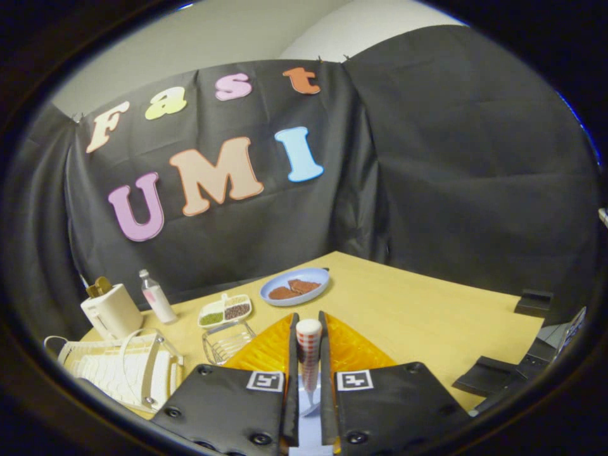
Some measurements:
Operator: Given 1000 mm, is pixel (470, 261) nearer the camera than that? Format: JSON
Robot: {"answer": true}
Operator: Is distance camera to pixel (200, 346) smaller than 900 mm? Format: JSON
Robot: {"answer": true}
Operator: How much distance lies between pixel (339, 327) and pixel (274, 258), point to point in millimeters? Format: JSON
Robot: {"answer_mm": 866}
